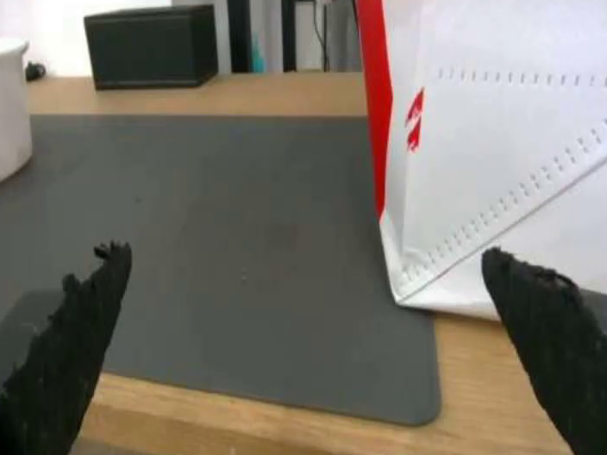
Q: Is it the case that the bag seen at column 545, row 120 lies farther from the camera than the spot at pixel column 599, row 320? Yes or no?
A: Yes.
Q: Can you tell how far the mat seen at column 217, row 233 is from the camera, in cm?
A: Measured from the camera, the mat seen at column 217, row 233 is 32.8 cm away.
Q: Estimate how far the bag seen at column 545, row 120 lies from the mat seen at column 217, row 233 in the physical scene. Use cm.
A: The distance of the mat seen at column 217, row 233 from the bag seen at column 545, row 120 is about 22.2 cm.
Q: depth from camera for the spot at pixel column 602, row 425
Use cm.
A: The distance between the lens and the spot at pixel column 602, row 425 is 8.7 cm.
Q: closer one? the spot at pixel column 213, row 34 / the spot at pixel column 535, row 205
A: Comparing how far the spot at pixel column 213, row 34 and the spot at pixel column 535, row 205 are from the camera, the nearer is the spot at pixel column 535, row 205.
